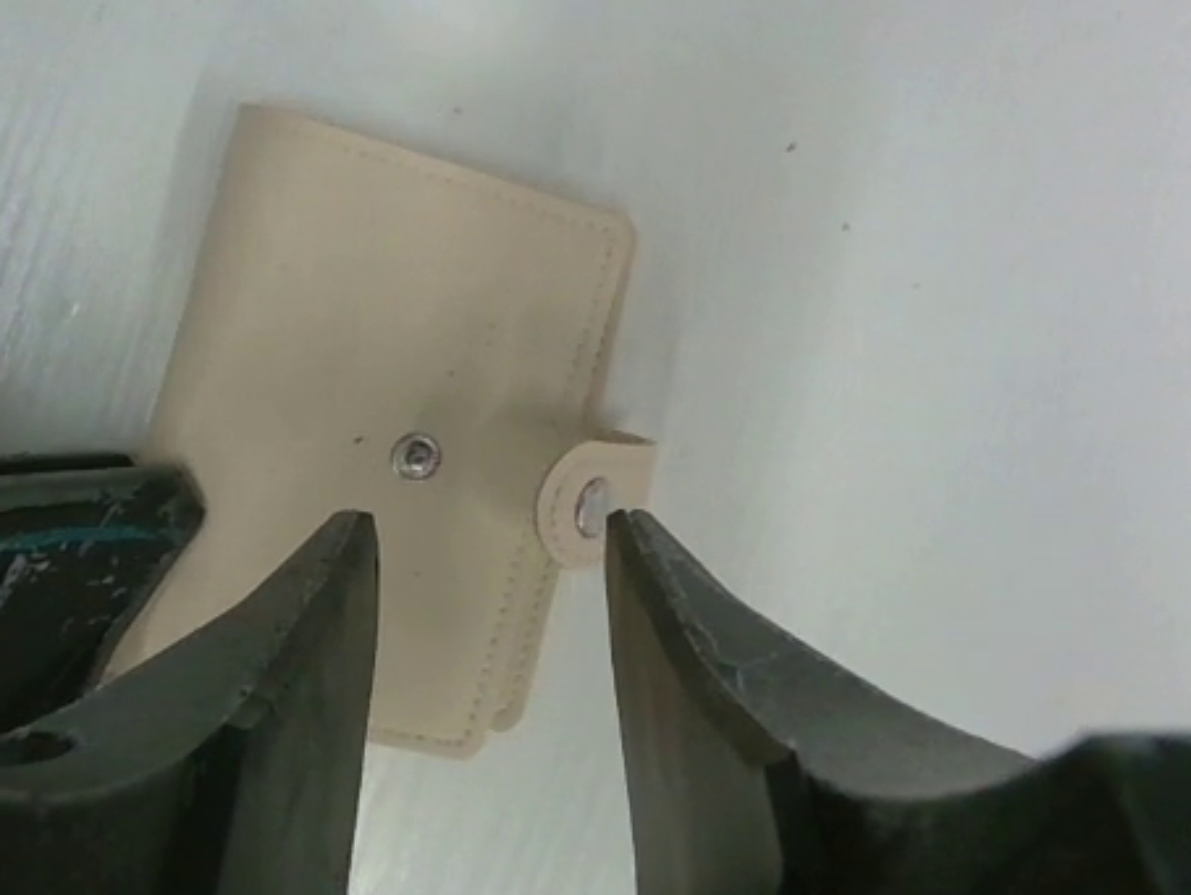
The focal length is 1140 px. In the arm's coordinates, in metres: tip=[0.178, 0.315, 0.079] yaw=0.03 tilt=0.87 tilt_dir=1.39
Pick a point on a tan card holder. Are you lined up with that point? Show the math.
Tan card holder: pixel (386, 371)
Going straight down, the gripper lands at: (416, 481)
Offset right in the picture ≈ -0.005 m
Offset up in the picture ≈ 0.020 m
Picture right, in the arm's axes = (cos(yaw), sin(yaw)) = (cos(0.03), sin(0.03)) = (1.000, 0.030)
Picture up, in the arm's axes = (-sin(yaw), cos(yaw)) = (-0.030, 1.000)
Move = offset right × picture right + offset up × picture up = -0.005 × (1.000, 0.030) + 0.020 × (-0.030, 1.000) = (-0.006, 0.020) m
Goal = tip + move = (0.178, 0.315) + (-0.006, 0.020) = (0.172, 0.335) m
Length of the move = √((-0.006)² + 0.020²) = 0.021 m
Lined up (within 0.02 m)? 0.021 ≥ 0.02, so no
